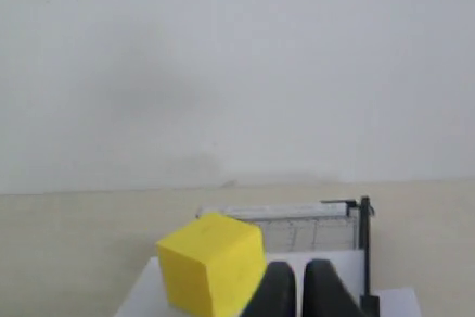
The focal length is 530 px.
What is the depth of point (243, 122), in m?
0.712
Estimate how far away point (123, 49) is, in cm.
69.1
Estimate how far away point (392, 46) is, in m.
0.643
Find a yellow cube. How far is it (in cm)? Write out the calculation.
Pixel: (213, 264)
Edge pixels: (185, 311), (230, 217)
Span in pixels = √((230 − 185)² + (311 − 217)²) = 104 px
Actual span ≈ 8.4 cm
Distance from the camera = focal length × actual span ÷ span in pixels = 530 × 8.4 ÷ 104 = 42.8 cm
